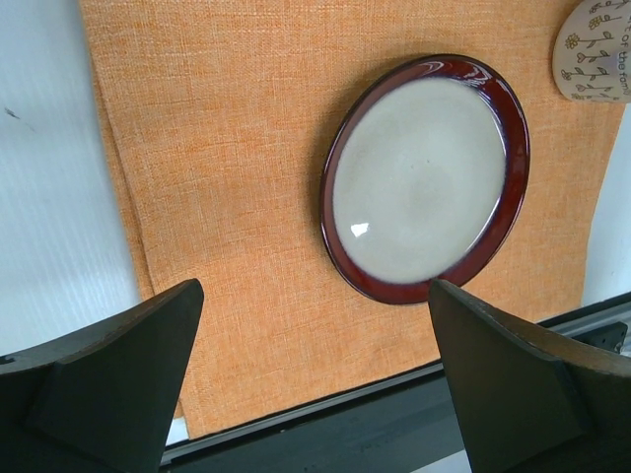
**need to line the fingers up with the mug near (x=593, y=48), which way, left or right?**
Looks like right.

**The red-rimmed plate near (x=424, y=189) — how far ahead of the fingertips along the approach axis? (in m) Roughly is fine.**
0.16 metres along the approach axis.

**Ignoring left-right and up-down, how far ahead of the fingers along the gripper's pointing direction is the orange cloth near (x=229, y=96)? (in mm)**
Roughly 146 millimetres.

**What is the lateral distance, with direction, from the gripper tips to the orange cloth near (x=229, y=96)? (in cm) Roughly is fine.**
Should be 5 centimetres to the left.

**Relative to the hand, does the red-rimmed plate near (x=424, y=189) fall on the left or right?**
For the red-rimmed plate near (x=424, y=189), it's right.

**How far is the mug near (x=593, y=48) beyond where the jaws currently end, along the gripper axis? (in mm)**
229 millimetres.

